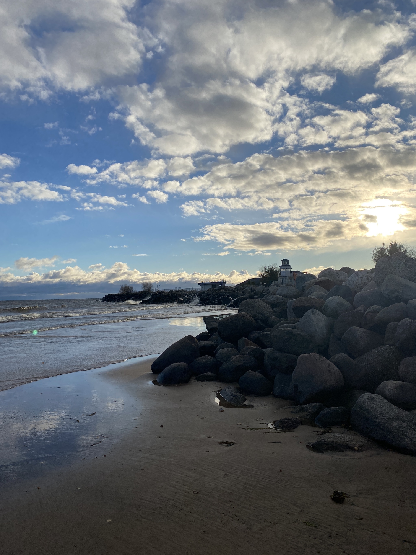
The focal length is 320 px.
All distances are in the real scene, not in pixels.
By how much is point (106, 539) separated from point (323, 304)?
21.5 feet

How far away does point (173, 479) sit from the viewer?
10.6ft

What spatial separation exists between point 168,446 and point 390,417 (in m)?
2.76

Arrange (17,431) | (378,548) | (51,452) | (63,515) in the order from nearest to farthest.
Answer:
(378,548), (63,515), (51,452), (17,431)

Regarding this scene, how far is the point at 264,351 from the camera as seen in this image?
7.14m

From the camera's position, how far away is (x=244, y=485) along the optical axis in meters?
3.08

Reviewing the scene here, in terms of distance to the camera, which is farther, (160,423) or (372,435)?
(160,423)

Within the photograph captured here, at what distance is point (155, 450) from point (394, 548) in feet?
8.34

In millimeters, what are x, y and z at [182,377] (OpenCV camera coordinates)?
(-566, 2254, 7293)

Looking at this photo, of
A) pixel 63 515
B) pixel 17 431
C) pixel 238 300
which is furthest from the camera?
pixel 238 300

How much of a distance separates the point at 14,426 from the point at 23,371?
431cm

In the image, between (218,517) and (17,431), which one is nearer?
(218,517)

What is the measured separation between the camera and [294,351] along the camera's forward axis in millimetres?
6312

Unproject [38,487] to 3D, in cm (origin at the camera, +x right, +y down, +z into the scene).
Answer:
(-168, 207, 319)

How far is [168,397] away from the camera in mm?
6234

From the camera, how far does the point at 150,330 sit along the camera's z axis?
56.5 ft

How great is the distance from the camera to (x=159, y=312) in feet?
109

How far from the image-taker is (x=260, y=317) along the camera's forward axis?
9.33 meters

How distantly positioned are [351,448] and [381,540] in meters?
1.46

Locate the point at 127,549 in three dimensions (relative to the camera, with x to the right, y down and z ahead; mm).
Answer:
(-589, 1981, 2350)

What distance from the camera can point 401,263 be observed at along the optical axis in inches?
280

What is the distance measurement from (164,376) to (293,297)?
6.50 metres

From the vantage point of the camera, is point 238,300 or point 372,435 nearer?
point 372,435
